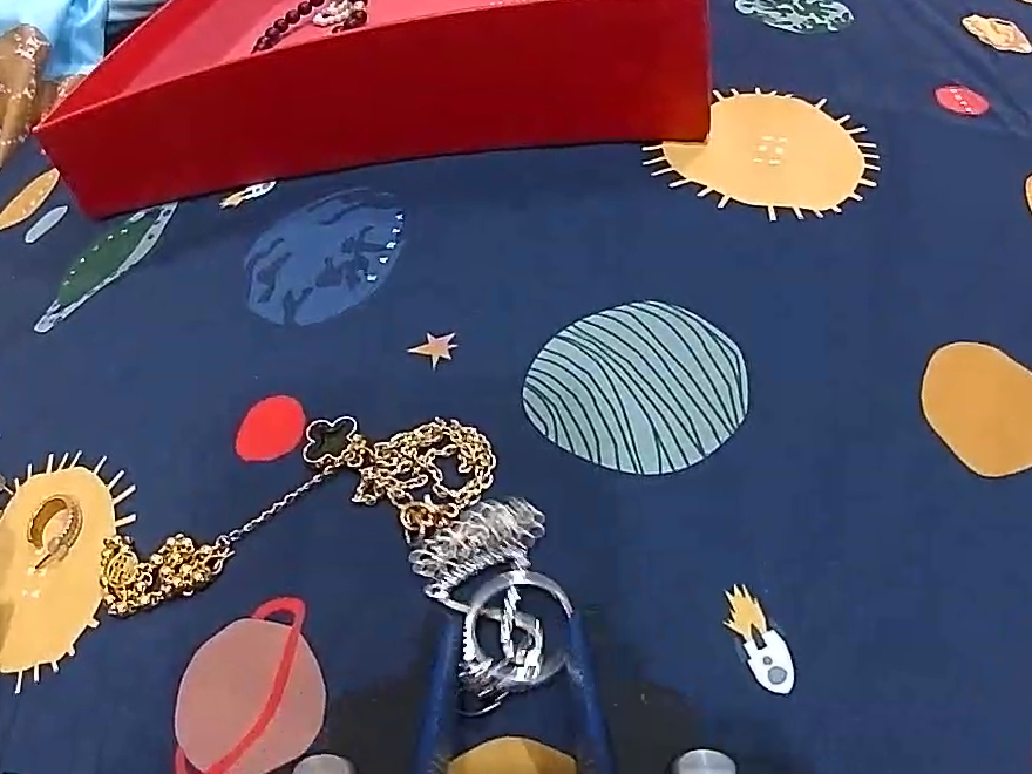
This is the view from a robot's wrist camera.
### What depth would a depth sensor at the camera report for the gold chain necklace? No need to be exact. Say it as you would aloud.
Fifteen centimetres.

